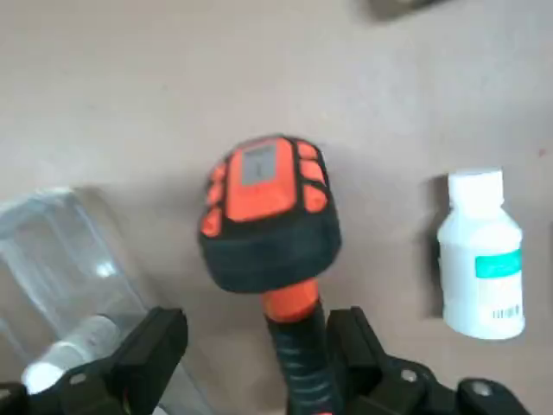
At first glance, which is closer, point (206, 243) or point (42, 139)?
point (206, 243)

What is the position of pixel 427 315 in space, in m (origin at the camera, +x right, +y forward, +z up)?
(0.108, 0.243, -0.076)

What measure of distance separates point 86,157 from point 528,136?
0.982ft

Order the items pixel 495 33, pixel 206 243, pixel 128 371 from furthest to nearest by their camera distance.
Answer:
pixel 495 33, pixel 206 243, pixel 128 371

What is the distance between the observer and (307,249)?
0.143 m

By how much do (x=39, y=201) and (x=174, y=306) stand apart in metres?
0.116

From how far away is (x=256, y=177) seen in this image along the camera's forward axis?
173mm

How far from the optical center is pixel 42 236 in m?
0.246

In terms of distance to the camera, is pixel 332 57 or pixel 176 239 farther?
pixel 176 239

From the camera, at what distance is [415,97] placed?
215mm

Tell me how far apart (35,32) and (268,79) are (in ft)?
0.515

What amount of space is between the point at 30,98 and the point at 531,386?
418 mm

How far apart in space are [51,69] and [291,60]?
6.38 inches

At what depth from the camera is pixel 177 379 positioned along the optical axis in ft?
0.866

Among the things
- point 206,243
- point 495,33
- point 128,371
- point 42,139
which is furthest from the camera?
point 42,139

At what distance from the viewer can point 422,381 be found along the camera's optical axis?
3.52 inches

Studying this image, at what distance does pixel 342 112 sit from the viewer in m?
0.219

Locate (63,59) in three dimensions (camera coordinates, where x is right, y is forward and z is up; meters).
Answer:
(-0.145, 0.222, 0.102)

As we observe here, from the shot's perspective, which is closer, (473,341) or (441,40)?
(441,40)

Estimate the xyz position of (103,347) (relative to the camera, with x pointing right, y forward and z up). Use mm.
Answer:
(-125, 236, -97)

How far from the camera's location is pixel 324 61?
214mm

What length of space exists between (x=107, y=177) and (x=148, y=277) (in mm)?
79

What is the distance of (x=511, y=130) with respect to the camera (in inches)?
8.51
